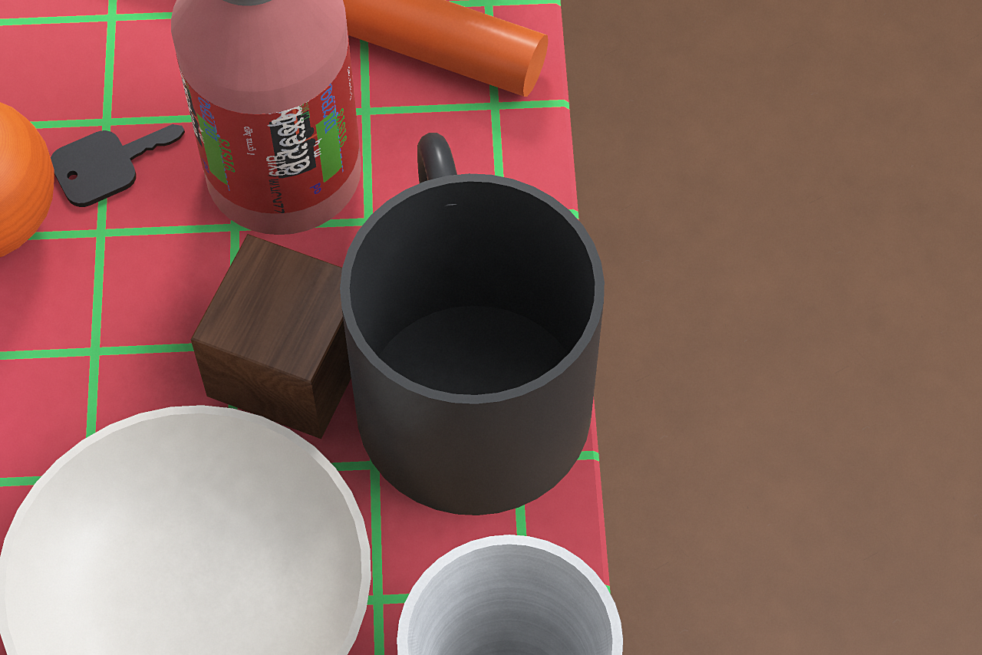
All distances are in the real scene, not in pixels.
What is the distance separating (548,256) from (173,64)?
0.193 meters

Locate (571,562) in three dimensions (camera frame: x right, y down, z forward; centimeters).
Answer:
(2.4, 6.9, 57.6)

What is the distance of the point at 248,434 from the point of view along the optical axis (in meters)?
0.660

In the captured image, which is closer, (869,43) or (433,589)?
(433,589)

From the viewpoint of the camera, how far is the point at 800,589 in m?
1.652

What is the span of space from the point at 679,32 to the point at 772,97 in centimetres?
11.5

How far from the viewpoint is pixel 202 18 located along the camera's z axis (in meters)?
0.636

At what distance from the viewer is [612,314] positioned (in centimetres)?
177.8

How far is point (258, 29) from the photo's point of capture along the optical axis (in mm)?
631

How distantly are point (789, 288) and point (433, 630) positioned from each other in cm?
123.7

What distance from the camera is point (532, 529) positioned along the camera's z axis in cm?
66.6

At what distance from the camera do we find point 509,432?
61.4 centimetres

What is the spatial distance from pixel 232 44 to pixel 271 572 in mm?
175

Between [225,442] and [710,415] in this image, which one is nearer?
[225,442]

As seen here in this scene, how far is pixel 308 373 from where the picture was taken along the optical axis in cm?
64.5

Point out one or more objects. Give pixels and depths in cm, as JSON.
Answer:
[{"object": "block", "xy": [276, 337], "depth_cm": 65.1}]

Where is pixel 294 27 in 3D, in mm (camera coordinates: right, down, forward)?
(-64, -97, 635)

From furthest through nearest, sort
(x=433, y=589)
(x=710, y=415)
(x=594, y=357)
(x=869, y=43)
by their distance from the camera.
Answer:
(x=869, y=43) > (x=710, y=415) > (x=594, y=357) > (x=433, y=589)
